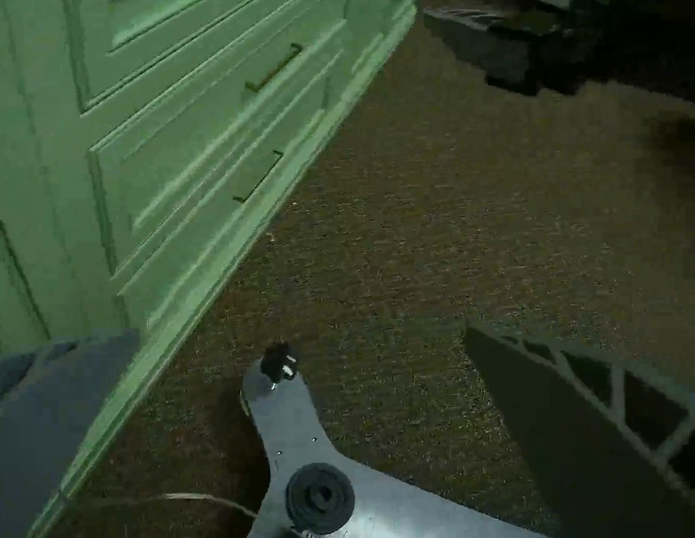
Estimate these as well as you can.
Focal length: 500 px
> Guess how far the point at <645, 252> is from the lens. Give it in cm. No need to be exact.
136cm
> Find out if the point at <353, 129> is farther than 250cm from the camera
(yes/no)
no
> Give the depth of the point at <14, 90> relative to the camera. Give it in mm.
298mm
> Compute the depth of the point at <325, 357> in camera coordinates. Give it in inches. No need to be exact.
38in
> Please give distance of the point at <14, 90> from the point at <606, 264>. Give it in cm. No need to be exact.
135cm
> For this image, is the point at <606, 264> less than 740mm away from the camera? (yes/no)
no
